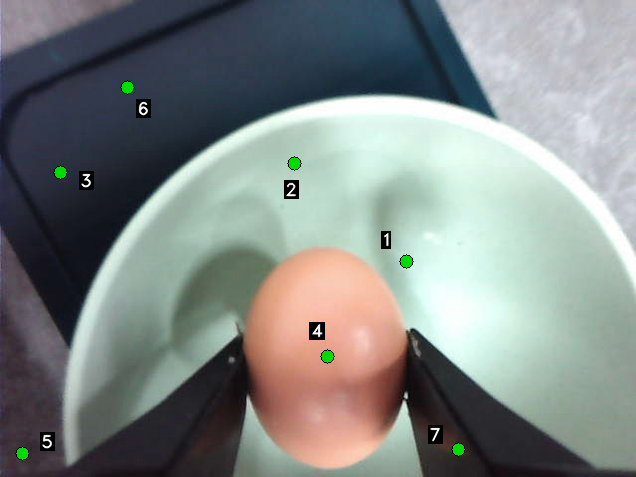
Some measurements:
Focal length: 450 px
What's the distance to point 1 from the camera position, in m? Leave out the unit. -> 0.154
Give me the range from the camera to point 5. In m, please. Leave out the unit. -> 0.143
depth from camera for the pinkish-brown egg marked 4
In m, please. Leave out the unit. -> 0.097
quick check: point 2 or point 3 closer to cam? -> point 2
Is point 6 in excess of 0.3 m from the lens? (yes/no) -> no
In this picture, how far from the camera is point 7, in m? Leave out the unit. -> 0.082
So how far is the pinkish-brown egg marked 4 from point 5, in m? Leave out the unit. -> 0.116
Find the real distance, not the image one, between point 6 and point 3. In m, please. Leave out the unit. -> 0.035
